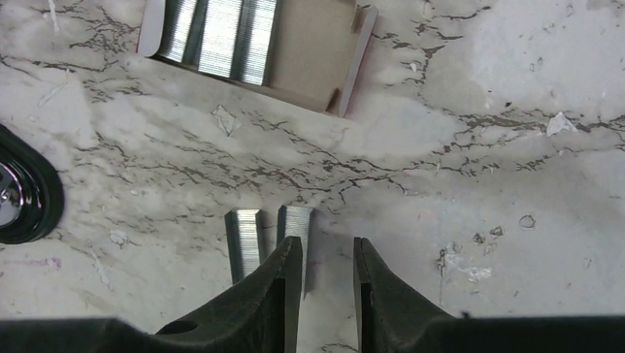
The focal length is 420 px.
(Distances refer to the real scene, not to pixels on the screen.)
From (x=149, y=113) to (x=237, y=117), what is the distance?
3.5 centimetres

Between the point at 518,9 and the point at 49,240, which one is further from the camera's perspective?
the point at 49,240

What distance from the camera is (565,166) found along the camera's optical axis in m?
0.15

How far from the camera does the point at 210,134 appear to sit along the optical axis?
16.6cm

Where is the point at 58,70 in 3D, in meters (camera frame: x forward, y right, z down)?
(0.171, -0.098, -0.041)

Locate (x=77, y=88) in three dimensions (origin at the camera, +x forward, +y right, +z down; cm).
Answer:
(17.1, -9.1, -3.4)

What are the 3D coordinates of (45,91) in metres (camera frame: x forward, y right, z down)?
(0.173, -0.104, -0.033)

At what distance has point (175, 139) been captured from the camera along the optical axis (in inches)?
6.64

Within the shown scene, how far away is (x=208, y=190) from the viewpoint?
170 millimetres

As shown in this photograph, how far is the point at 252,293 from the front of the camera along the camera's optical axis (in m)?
0.09

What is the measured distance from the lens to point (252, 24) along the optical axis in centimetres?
14.9

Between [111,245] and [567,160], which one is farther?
[111,245]

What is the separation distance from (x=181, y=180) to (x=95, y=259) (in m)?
0.05

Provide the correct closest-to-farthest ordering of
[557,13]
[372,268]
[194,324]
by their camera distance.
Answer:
[194,324]
[372,268]
[557,13]

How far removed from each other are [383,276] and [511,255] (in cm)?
8.2

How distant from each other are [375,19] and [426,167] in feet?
0.18

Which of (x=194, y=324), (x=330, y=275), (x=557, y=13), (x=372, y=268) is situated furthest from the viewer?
(x=330, y=275)

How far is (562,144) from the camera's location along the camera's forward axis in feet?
0.48

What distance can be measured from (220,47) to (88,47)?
0.06 m

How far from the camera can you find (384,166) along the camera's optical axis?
6.22 inches

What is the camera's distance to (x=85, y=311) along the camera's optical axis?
18.9 centimetres

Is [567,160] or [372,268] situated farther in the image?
[567,160]

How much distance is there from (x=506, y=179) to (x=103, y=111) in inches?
6.18
